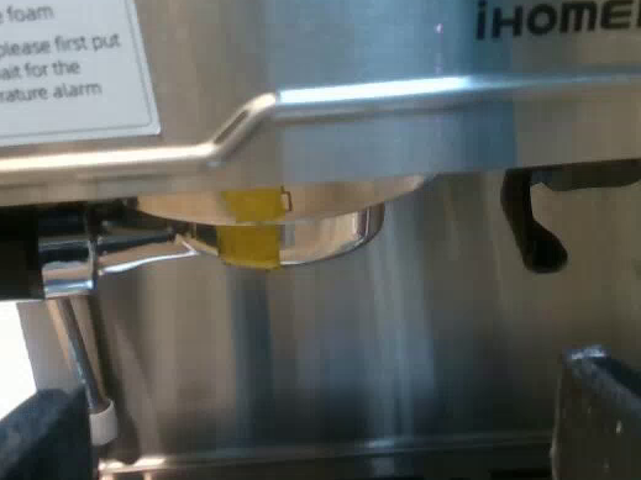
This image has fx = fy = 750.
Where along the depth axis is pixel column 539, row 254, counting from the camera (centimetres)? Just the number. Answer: 19.0
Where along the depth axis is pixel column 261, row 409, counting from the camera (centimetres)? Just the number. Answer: 29.5
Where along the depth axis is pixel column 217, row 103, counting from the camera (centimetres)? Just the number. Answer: 12.1
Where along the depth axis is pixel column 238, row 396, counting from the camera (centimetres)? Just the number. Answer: 29.2
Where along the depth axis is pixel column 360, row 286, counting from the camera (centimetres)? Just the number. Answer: 27.1
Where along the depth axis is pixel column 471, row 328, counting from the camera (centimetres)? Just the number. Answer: 28.2
